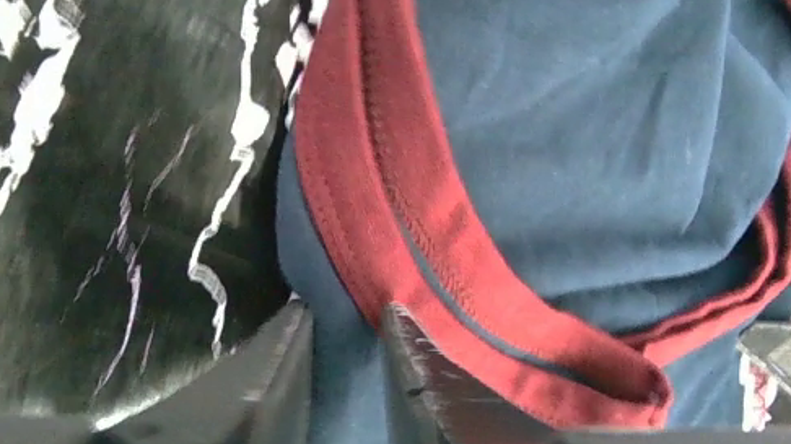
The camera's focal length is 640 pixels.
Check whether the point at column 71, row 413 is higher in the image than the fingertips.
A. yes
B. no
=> B
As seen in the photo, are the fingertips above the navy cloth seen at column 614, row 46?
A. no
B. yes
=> A
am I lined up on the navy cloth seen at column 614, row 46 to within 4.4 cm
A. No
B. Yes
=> A
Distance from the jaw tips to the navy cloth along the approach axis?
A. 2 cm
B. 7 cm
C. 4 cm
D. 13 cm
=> B
